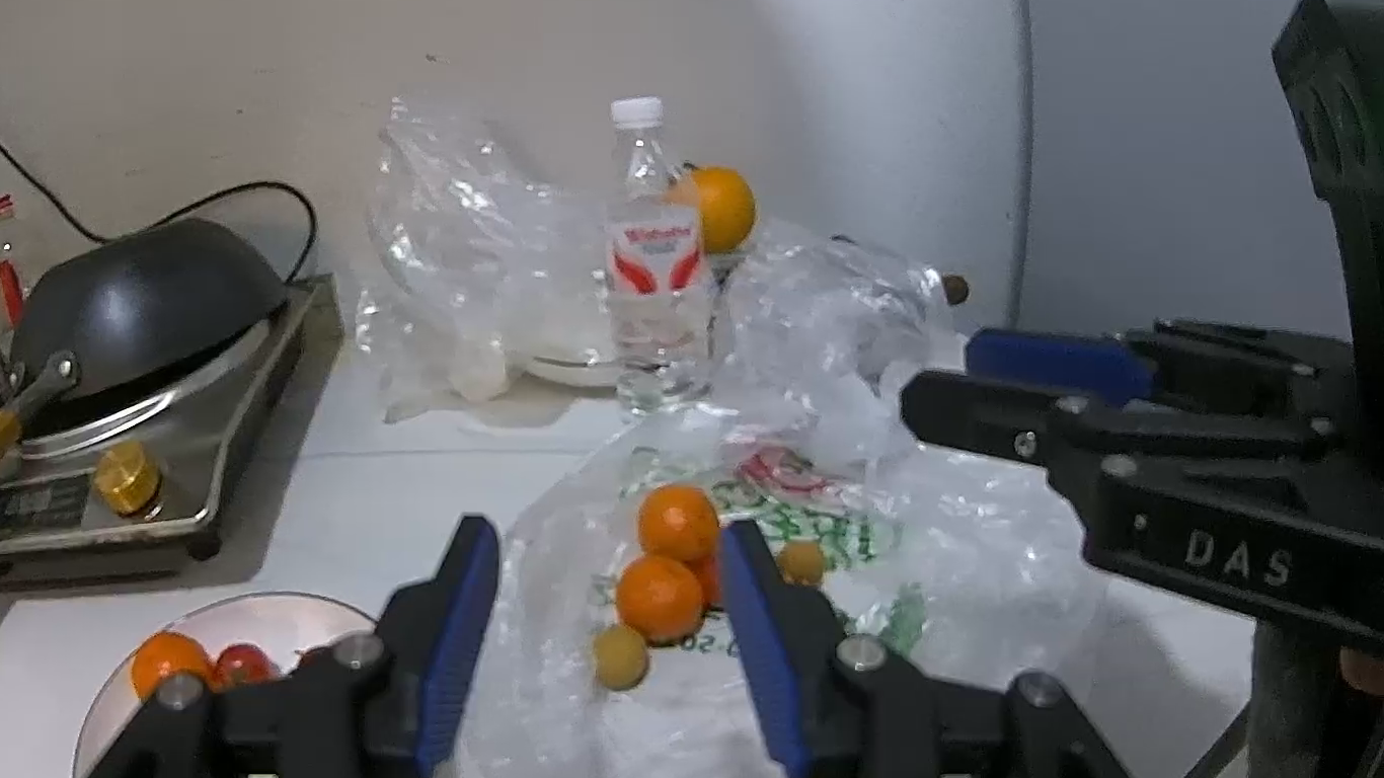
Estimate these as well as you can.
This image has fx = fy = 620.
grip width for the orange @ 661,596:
3.8 cm.
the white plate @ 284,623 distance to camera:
25.8 cm.
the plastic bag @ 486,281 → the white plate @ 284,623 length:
23.9 cm.
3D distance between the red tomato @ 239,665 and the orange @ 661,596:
19.6 cm.
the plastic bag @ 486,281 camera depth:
39.0 cm.
